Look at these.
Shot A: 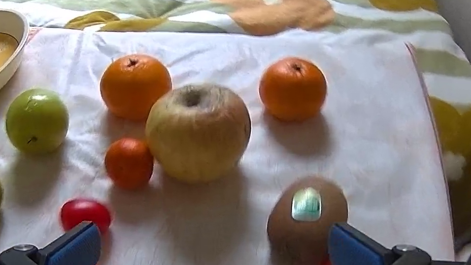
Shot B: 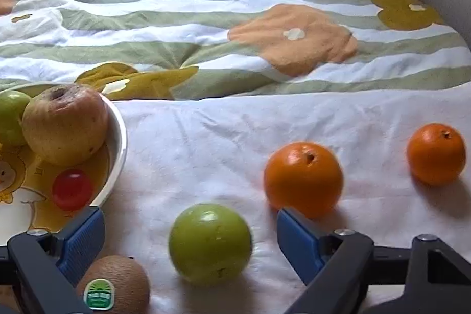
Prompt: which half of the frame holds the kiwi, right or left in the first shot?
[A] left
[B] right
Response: [B]

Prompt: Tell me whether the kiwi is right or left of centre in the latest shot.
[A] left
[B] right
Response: [A]

